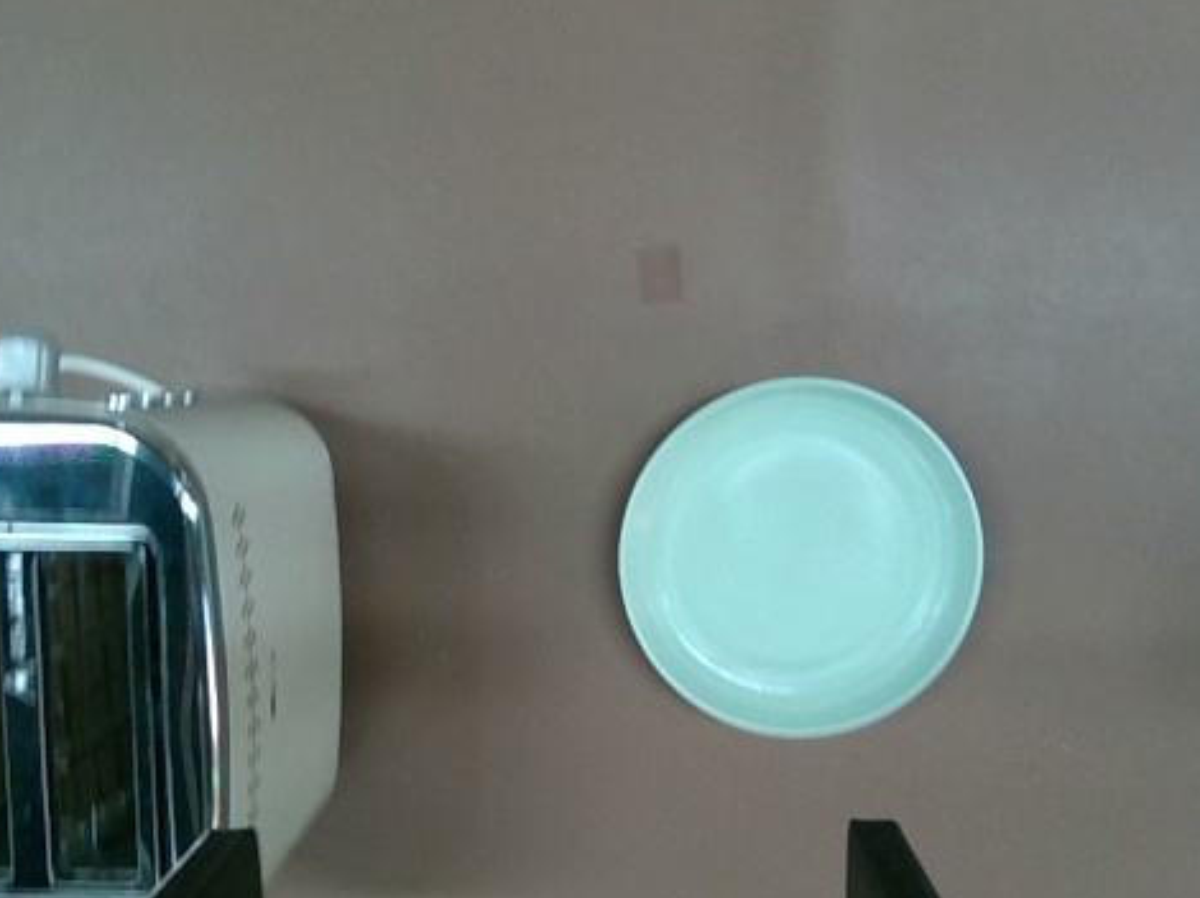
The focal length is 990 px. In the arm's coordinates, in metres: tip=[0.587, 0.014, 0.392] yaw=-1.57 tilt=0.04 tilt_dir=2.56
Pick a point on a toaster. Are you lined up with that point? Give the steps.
Toaster: pixel (72, 677)
Spot straight below the gripper: (621, 497)
Error right in the image ~ -0.225 m
Error up in the image ~ -0.049 m
Image right, in the arm's axes = (cos(yaw), sin(yaw)) = (cos(-1.57), sin(-1.57)) = (0.001, -1.000)
Image up, in the arm's axes = (-sin(yaw), cos(yaw)) = (1.000, 0.001)
Move = error right * image right + error up * image up = -0.225 * (0.001, -1.000) + (-0.049) * (1.000, 0.001) = (-0.049, 0.225) m
New position = tip + move = (0.587, 0.014) + (-0.049, 0.225) = (0.538, 0.239) m
Distance to move = sqrt((-0.049)**2 + 0.225**2) = 0.230 m
Lined up (within 0.02 m)? 0.230 >= 0.02, so no
